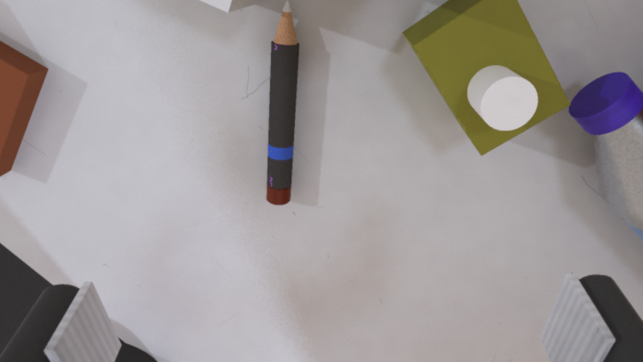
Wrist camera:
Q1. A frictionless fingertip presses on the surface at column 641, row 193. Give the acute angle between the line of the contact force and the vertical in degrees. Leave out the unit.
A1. 49

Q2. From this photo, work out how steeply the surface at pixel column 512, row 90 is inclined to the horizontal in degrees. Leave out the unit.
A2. 0

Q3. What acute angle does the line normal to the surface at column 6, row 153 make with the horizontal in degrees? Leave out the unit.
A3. 0

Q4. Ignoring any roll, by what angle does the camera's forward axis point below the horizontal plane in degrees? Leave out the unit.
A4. 64

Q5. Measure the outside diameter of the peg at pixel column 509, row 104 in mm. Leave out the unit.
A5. 23

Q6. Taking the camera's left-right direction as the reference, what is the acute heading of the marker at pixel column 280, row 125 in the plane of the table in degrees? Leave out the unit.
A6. 85

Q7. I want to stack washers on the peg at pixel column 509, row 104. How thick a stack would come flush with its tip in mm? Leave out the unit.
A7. 24

